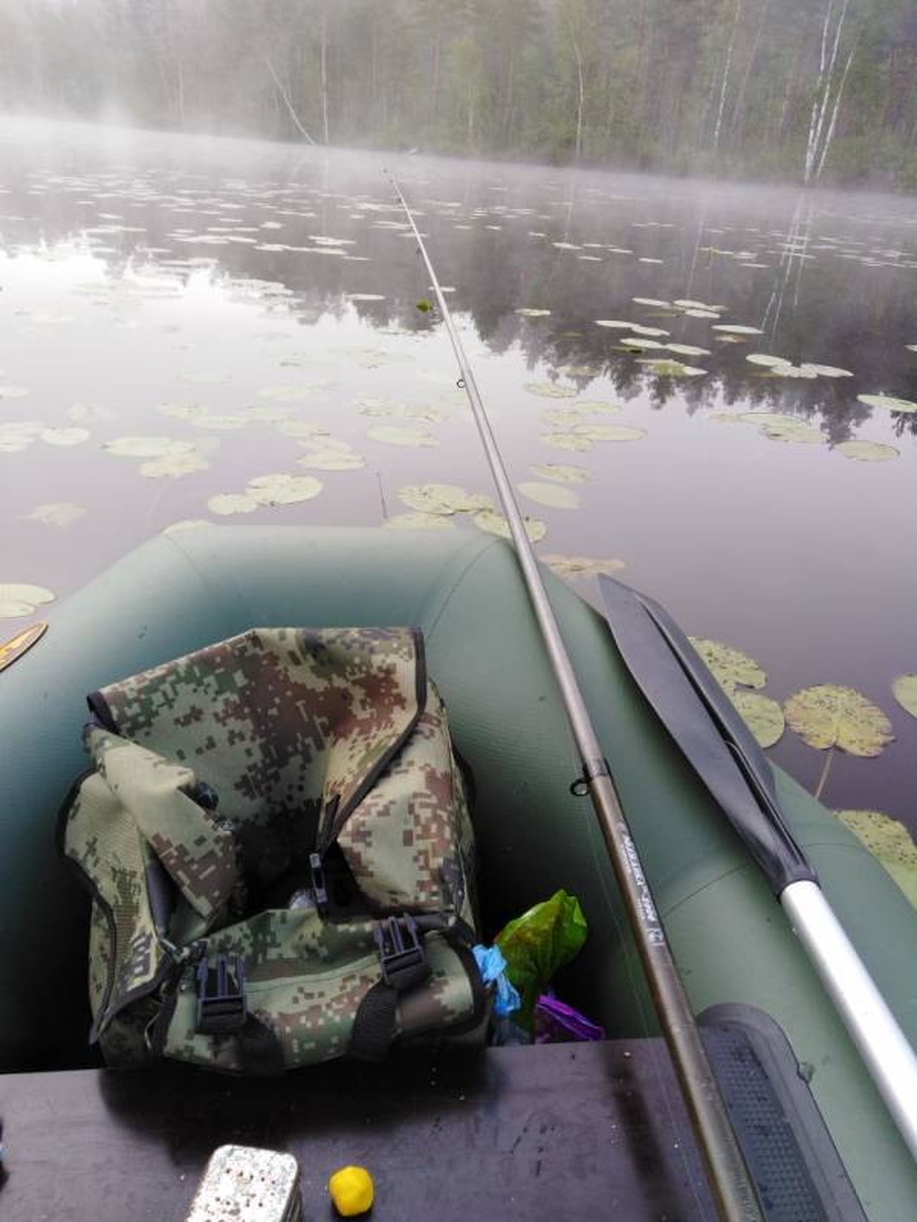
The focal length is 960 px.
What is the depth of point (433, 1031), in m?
0.751
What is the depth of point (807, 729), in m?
1.589
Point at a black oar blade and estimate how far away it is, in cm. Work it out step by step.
Location: (703, 727)
Opposite edges: (609, 578), (798, 880)
Apparent size = sqrt((798 - 609)^2 + (880 - 578)^2) = 356 px
True size: about 40.2 cm
Distance from the camera = focal length * true size / apparent size = 960 * 40.2 / 356 = 108.4 cm
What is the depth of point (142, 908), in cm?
80.1
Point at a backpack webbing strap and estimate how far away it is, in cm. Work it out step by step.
Location: (390, 986)
Opposite edges: (364, 1059), (410, 914)
Apparent size = sqrt((410 - 364)^2 + (1059 - 914)^2) = 152 px
True size: about 12.2 cm
Distance from the camera = focal length * true size / apparent size = 960 * 12.2 / 152 = 77.1 cm
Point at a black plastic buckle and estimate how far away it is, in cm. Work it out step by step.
Location: (220, 995)
Opposite edges: (219, 1034), (222, 955)
Apparent size = sqrt((222 - 219)^2 + (1034 - 955)^2) = 79 px
True size: about 6.2 cm
Distance from the camera = focal length * true size / apparent size = 960 * 6.2 / 79 = 75.3 cm
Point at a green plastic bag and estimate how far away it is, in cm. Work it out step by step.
Location: (541, 947)
Opposite edges: (512, 1019), (566, 892)
Apparent size = sqrt((566 - 512)^2 + (1019 - 892)^2) = 138 px
True size: about 13.7 cm
Distance from the camera = focal length * true size / apparent size = 960 * 13.7 / 138 = 95.3 cm
